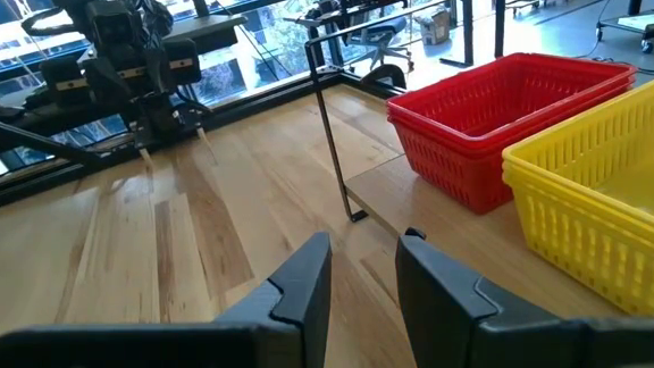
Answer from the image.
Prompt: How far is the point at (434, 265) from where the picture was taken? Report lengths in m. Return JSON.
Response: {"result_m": 0.082}

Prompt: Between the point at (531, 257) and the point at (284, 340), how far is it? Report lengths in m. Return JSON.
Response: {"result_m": 0.239}

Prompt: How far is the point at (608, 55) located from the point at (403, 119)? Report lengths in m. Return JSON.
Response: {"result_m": 3.701}

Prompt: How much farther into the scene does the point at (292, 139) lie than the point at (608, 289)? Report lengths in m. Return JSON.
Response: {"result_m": 0.404}

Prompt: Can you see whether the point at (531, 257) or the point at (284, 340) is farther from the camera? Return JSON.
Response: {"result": "point at (531, 257)"}

